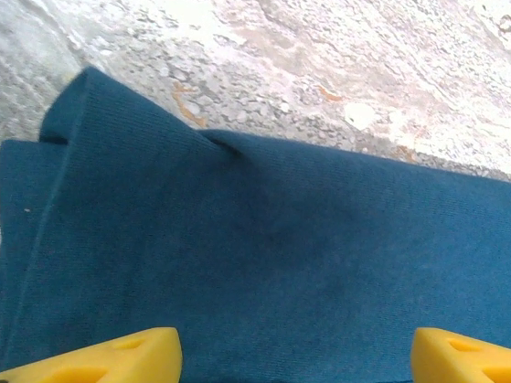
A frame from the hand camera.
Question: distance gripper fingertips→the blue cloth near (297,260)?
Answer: 34 millimetres

